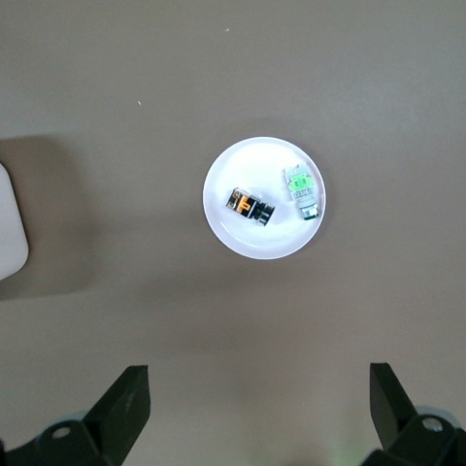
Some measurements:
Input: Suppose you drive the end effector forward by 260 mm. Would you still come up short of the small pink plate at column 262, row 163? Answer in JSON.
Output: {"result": true}
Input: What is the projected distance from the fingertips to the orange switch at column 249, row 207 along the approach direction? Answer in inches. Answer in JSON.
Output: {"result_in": 15.5}
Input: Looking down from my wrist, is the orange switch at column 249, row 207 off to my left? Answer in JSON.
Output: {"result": true}
